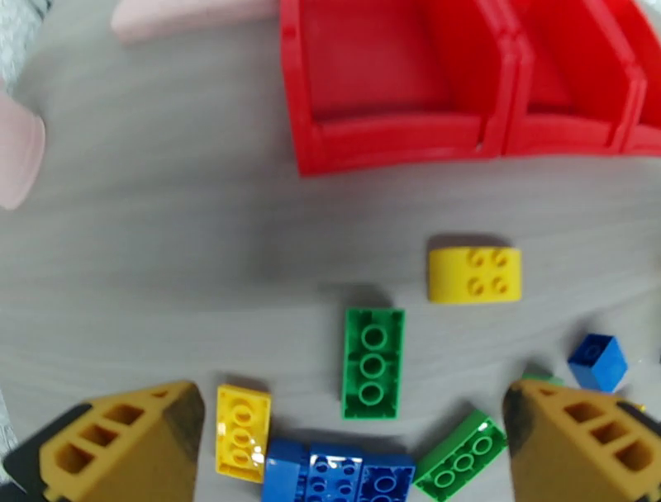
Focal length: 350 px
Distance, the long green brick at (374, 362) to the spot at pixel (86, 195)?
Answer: around 0.236 m
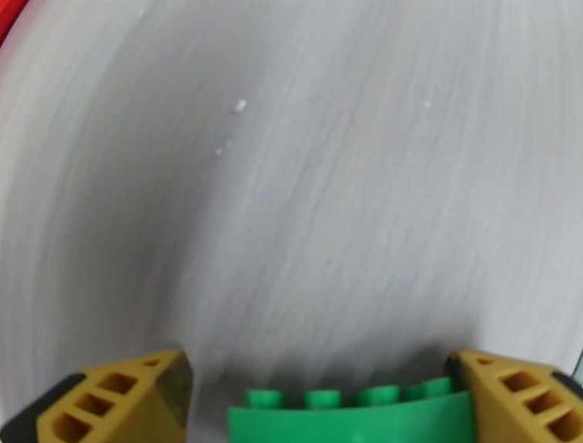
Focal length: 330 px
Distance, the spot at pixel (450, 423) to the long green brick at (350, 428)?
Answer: around 0.026 m
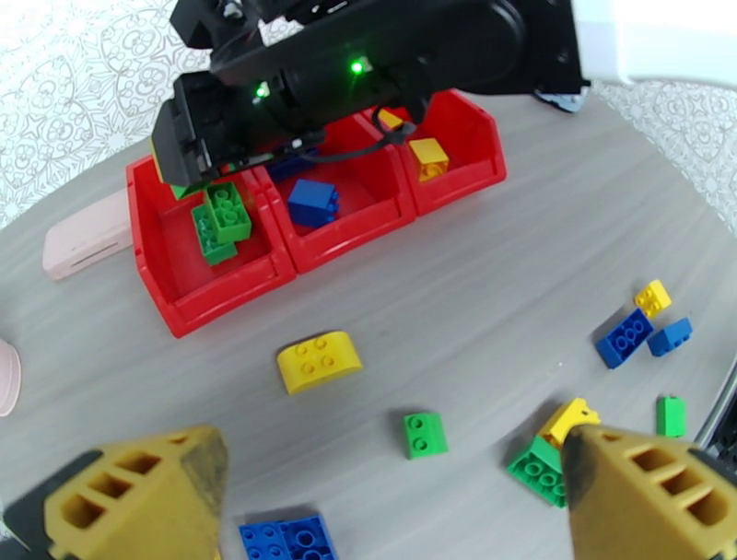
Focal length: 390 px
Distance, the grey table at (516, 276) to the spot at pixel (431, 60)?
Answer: around 0.275 m
